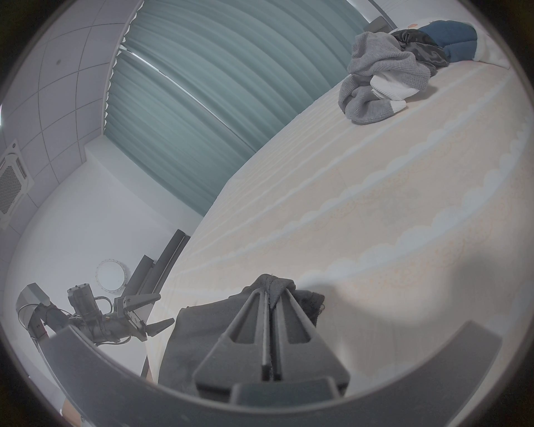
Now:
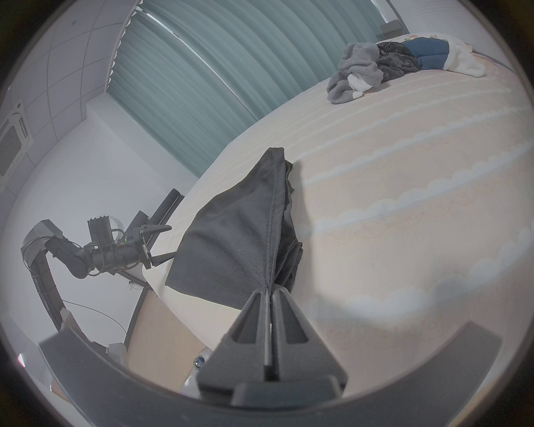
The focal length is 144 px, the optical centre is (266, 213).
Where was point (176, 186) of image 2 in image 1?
[180, 226]
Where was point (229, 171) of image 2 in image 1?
[221, 235]
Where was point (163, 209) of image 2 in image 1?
[169, 251]
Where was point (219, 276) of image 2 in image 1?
out of view
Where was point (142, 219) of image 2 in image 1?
[147, 264]
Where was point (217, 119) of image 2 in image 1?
[214, 155]
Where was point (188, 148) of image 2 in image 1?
[189, 187]
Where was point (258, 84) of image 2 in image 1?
[250, 113]
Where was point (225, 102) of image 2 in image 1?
[220, 137]
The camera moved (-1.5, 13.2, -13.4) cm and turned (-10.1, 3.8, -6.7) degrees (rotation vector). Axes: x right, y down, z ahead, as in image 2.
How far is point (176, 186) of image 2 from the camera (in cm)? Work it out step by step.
In image 1: (180, 226)
Lens distortion: too large to triangulate
Depth by eye ≈ 218.2 cm
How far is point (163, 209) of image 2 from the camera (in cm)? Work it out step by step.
In image 1: (169, 251)
Lens distortion: too large to triangulate
Depth by eye ≈ 199.6 cm
